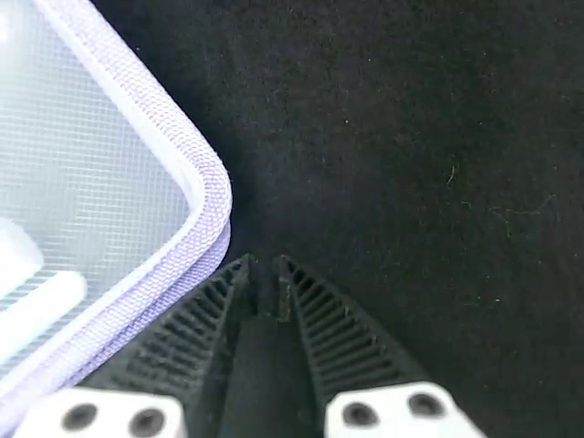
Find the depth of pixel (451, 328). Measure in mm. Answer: 186
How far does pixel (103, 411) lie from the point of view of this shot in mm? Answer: 74
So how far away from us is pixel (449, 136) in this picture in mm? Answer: 188
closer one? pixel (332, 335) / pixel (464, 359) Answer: pixel (332, 335)
